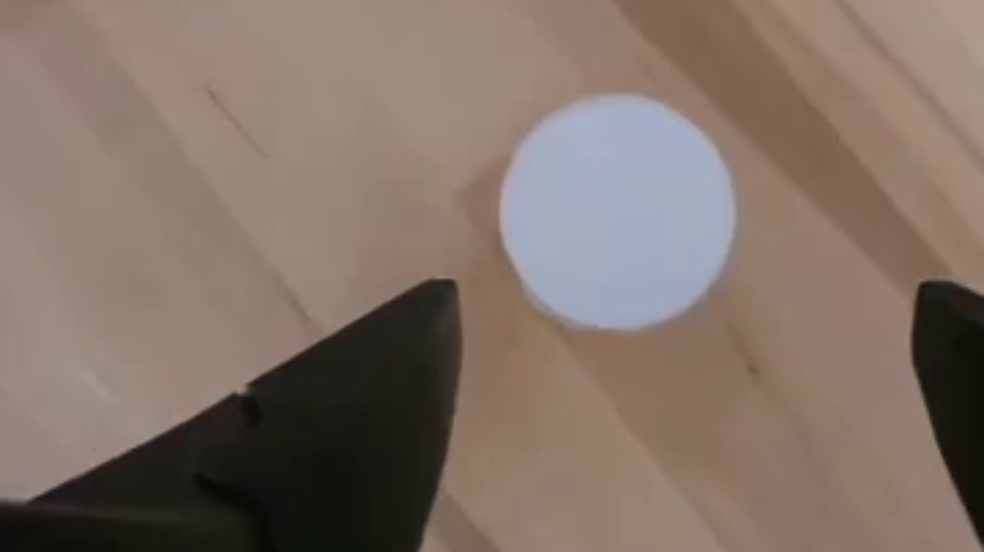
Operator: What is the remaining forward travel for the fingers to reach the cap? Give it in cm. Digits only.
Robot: 6.0
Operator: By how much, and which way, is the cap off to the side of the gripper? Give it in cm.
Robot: left: 1.1
